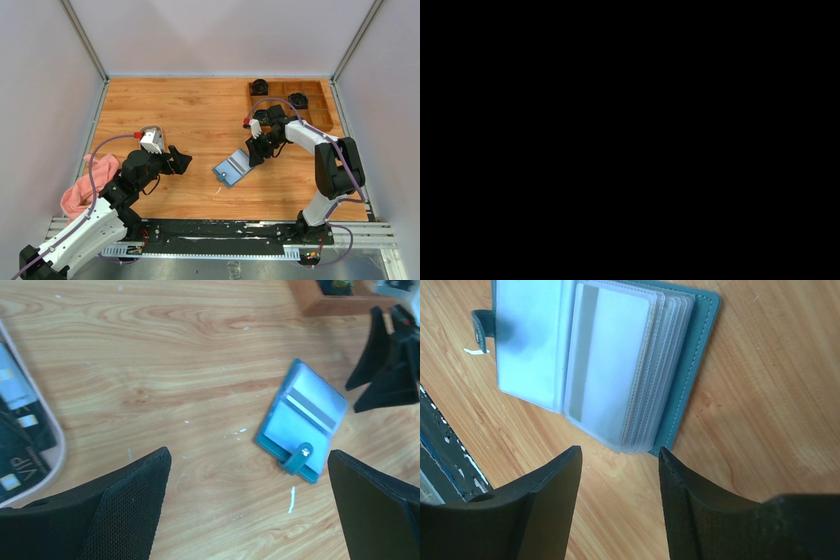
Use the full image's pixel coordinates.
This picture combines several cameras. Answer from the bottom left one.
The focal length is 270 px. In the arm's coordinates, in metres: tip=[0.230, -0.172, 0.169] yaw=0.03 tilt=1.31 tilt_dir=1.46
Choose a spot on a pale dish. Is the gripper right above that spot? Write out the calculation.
Pale dish: at (60, 446)
Spot straight below the gripper: (178, 489)
Gap right in the picture ≈ -0.110 m
Gap up in the picture ≈ 0.025 m
Picture right, in the arm's axes = (cos(yaw), sin(yaw)) = (cos(0.03), sin(0.03)) = (1.000, 0.030)
Picture up, in the arm's axes = (-sin(yaw), cos(yaw)) = (-0.030, 1.000)
Move = gap right × picture right + gap up × picture up = -0.110 × (1.000, 0.030) + 0.025 × (-0.030, 1.000) = (-0.111, 0.022) m
Goal = tip + move = (0.230, -0.172) + (-0.111, 0.022) = (0.119, -0.150) m
Distance to move = √((-0.111)² + 0.022²) = 0.113 m
Lined up (within 0.02 m)? 0.113 ≥ 0.02, so no
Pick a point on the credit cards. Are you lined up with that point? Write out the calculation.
Credit cards: at (6, 422)
Spot straight below the gripper: (178, 489)
Gap right in the picture ≈ -0.148 m
Gap up in the picture ≈ 0.035 m
Picture right, in the arm's axes = (cos(yaw), sin(yaw)) = (cos(0.03), sin(0.03)) = (1.000, 0.030)
Picture up, in the arm's axes = (-sin(yaw), cos(yaw)) = (-0.030, 1.000)
Move = gap right × picture right + gap up × picture up = -0.148 × (1.000, 0.030) + 0.035 × (-0.030, 1.000) = (-0.149, 0.031) m
Goal = tip + move = (0.230, -0.172) + (-0.149, 0.031) = (0.081, -0.141) m
Distance to move = √((-0.149)² + 0.031²) = 0.152 m
Lined up (within 0.02 m)? 0.152 ≥ 0.02, so no
